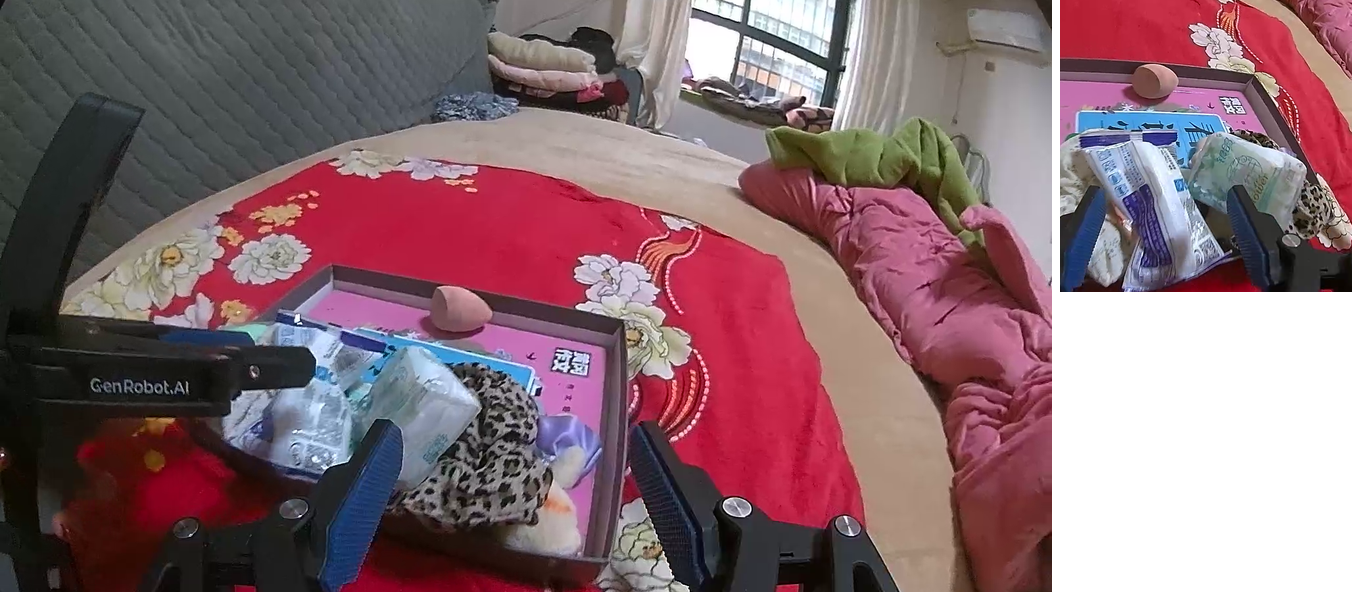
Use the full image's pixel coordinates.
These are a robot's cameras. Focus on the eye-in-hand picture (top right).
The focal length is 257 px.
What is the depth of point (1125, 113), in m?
0.27
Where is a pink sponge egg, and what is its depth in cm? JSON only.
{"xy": [1155, 81], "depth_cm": 27.2}
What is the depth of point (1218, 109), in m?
0.32
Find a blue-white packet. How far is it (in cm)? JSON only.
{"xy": [1154, 198], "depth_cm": 14.2}
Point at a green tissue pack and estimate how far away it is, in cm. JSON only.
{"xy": [1247, 171], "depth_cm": 16.5}
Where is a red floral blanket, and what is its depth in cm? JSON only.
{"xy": [1095, 16], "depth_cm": 37.4}
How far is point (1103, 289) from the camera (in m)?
0.15
